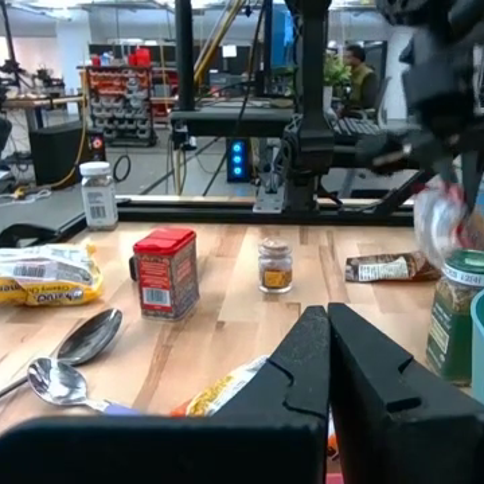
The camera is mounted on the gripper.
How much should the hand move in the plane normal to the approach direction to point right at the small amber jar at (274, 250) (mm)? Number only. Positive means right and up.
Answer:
-22, -121
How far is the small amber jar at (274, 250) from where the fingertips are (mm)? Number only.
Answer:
397
